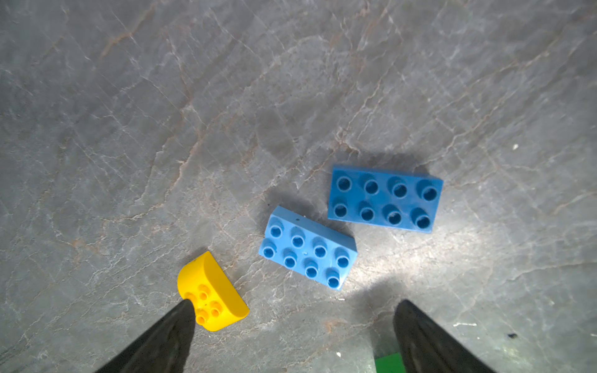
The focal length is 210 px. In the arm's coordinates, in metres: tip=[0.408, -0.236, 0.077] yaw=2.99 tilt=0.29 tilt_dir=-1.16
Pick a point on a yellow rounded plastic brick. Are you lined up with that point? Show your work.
Yellow rounded plastic brick: at (213, 291)
Spot straight below the gripper: (308, 249)
Offset right in the image ≈ -0.076 m
Offset up in the image ≈ -0.041 m
Image right, in the arm's axes = (cos(yaw), sin(yaw)) = (cos(2.99), sin(2.99)) = (-0.989, 0.151)
Image up, in the arm's axes = (-sin(yaw), cos(yaw)) = (-0.151, -0.989)
Move = offset right × image right + offset up × image up = -0.076 × (-0.989, 0.151) + (-0.041) × (-0.151, -0.989) = (0.081, 0.029) m
Target = tip + move = (0.408, -0.236) + (0.081, 0.029) = (0.489, -0.207) m
Length of the move = √(0.081² + 0.029²) = 0.086 m
Lined up (within 0.02 m)? 0.086 ≥ 0.02, so no
